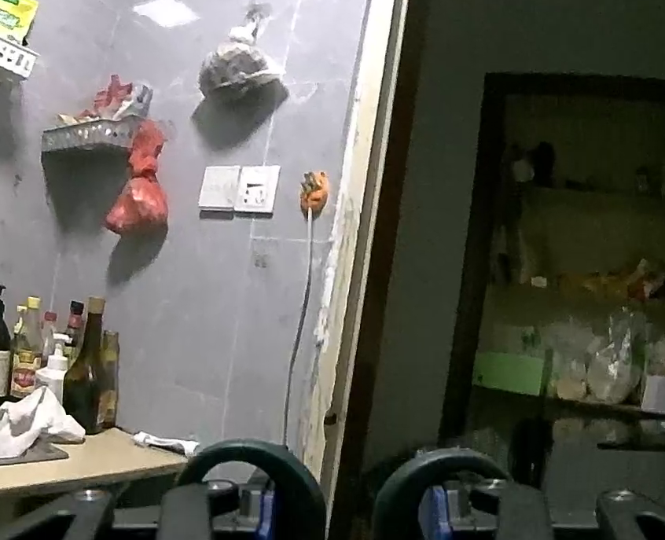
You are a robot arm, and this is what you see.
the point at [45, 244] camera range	1.31 meters
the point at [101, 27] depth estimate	1.39 meters
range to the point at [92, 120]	1.22 meters
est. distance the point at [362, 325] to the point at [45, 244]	0.82 meters
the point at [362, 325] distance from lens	1.03 meters
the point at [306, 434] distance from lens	0.97 meters
